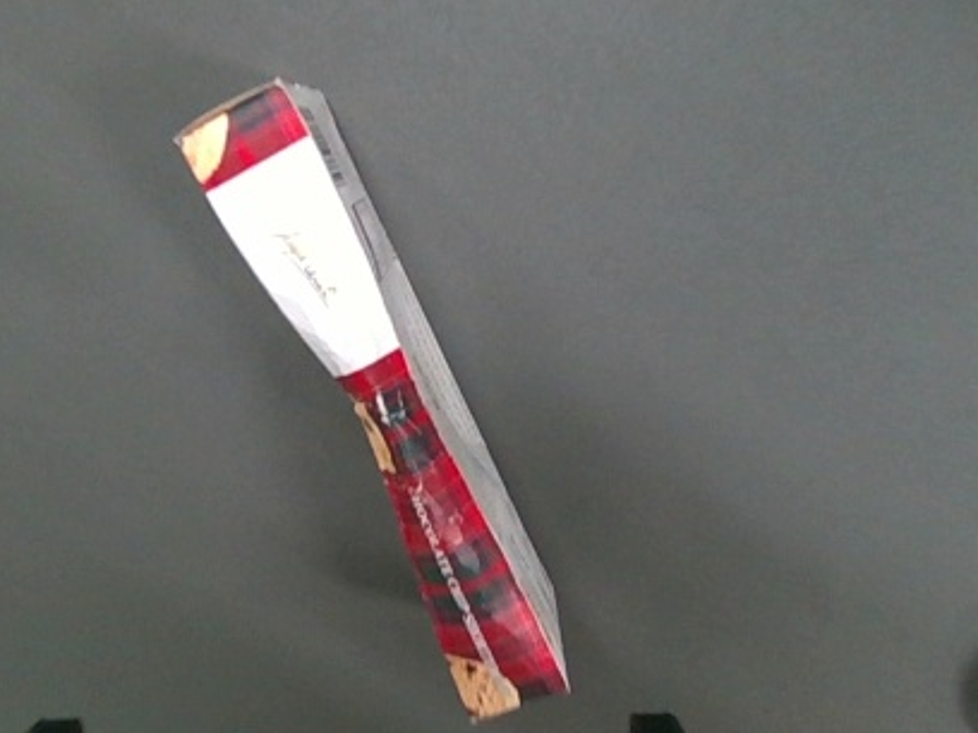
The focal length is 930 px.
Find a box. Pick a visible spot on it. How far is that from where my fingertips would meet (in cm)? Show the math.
Where the fingertips would meet: pixel (350, 720), depth ~ 16.3 cm
Box: pixel (377, 398), depth ~ 30.7 cm
Ahead = object depth - fingertip depth = 30.7 - 16.3 = 14.4 cm
Right of the fingertips ~ -0.2 cm
Down from the fingertips ~ -6.0 cm
Distance = sqrt(ahead**2 + right**2 + down**2) = sqrt(14.4**2 + (-0.2)**2 + (-6.0)**2) = 15.6 cm
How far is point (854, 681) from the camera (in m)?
0.422
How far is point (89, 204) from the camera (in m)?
0.390
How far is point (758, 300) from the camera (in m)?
0.374
